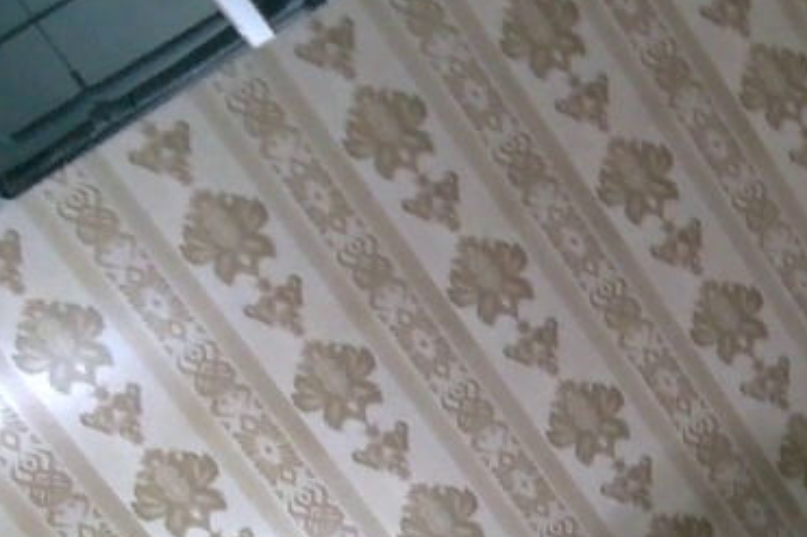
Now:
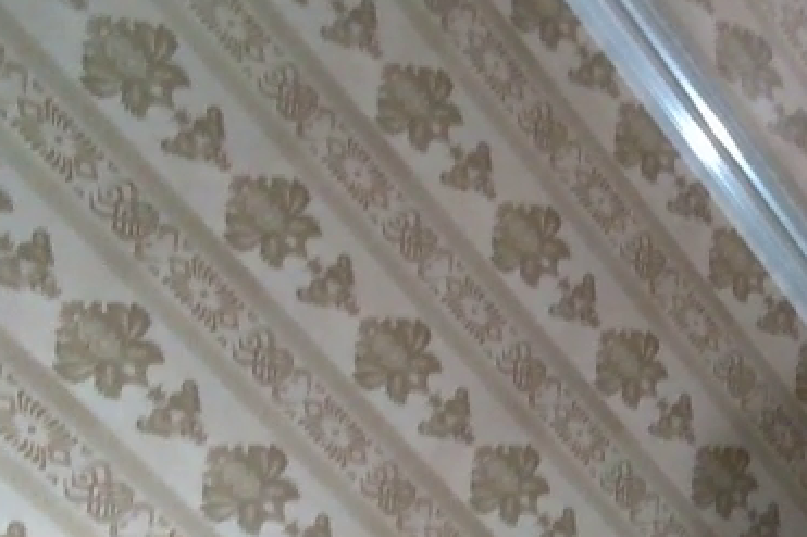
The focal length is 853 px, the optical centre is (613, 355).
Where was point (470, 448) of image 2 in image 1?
[785, 414]
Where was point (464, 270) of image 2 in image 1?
[800, 245]
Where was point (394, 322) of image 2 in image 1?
[732, 287]
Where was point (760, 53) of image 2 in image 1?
out of view
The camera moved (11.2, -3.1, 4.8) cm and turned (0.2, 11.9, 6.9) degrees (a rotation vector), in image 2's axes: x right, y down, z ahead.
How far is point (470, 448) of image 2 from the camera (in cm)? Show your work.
Match in image 1: (785, 414)
Lens distortion: small
With the camera's turn undone = (785, 414) rotated by (-0.2, -11.9, -6.9) degrees = (612, 406)
Shift in x = 612 - 470 = 142 px
Pixels from centre = 612 - 613 = -1 px
Depth = (focal length × move right - pixels from centre × move ahead) / shift = (853 × 11.2 - (-1) × 4.8) / 142 = (9553.6 - (-4.8)) / 142 = 9558.4 / 142 = 67.3 cm
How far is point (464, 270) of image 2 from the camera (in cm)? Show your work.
Match in image 1: (800, 245)
Lens distortion: small
With the camera's turn undone = (800, 245) rotated by (-0.2, -11.9, -6.9) degrees = (606, 240)
Shift in x = 606 - 464 = 142 px
Pixels from centre = 606 - 613 = -7 px
Depth = (focal length × move right - pixels from centre × move ahead) / shift = (853 × 11.2 - (-7) × 4.8) / 142 = (9553.6 - (-33.6)) / 142 = 9587.2 / 142 = 67.5 cm
